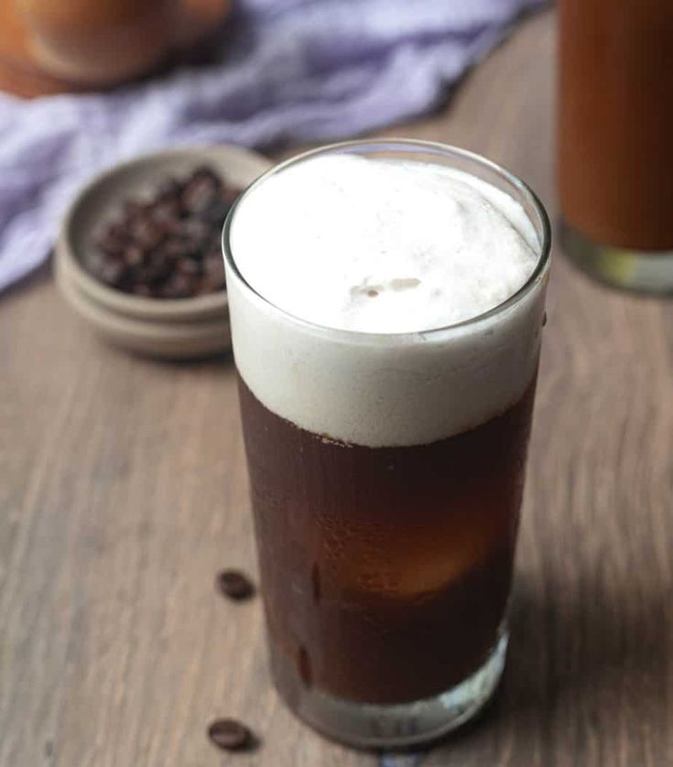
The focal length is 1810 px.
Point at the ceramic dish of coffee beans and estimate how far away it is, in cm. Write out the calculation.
Position in the image: (156, 250)
Endpoints: (117, 345), (194, 149)
Size in pixels = sqrt((194 - 117)^2 + (345 - 149)^2) = 211 px
True size: about 7.3 cm
Distance = focal length * true size / size in pixels = 1810 * 7.3 / 211 = 62.6 cm
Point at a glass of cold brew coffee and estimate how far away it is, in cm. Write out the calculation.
Position in the image: (388, 424)
Endpoints: (384, 744), (388, 140)
Size in pixels = sqrt((388 - 384)^2 + (744 - 140)^2) = 604 px
True size: about 14.5 cm
Distance = focal length * true size / size in pixels = 1810 * 14.5 / 604 = 43.5 cm
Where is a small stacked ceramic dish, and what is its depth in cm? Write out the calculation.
Position in the image: (141, 311)
Endpoints: (132, 350), (165, 152)
Size in pixels = sqrt((165 - 132)^2 + (350 - 152)^2) = 201 px
True size: about 6.6 cm
Distance = focal length * true size / size in pixels = 1810 * 6.6 / 201 = 59.4 cm
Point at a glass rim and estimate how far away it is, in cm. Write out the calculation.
Position in the image: (392, 146)
Endpoints: (224, 229), (548, 234)
Size in pixels = sqrt((548 - 224)^2 + (234 - 229)^2) = 324 px
True size: about 7.9 cm
Distance = focal length * true size / size in pixels = 1810 * 7.9 / 324 = 44.1 cm
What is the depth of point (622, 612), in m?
0.52
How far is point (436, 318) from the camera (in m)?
0.41
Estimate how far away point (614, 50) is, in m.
0.58
